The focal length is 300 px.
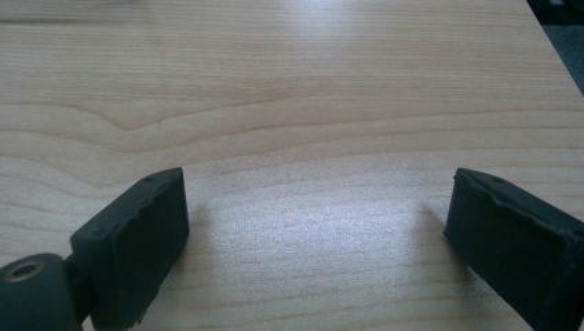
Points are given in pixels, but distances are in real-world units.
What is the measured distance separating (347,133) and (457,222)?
0.07 m

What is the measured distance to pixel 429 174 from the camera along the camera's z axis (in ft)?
0.43

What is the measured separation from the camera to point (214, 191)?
127 mm

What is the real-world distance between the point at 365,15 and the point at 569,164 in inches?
5.08

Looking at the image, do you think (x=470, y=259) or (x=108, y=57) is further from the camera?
(x=108, y=57)

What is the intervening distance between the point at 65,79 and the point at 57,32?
0.04m

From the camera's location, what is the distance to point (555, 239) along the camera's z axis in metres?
0.06

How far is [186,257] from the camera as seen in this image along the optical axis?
4.53 inches

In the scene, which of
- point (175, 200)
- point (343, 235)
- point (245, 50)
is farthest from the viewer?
point (245, 50)

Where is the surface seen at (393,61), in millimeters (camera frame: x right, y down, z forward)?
(55, -56, 162)

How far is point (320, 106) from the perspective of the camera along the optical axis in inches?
5.80

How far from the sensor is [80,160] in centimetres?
13.1

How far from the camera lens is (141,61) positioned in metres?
0.16

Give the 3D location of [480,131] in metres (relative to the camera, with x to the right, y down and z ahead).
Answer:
(0.091, -0.016, 0.143)

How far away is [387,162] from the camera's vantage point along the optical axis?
13.5cm

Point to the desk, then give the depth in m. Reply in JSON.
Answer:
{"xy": [331, 42], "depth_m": 0.168}

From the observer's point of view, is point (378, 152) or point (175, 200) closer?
point (175, 200)

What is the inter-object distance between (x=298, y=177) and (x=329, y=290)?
0.05m
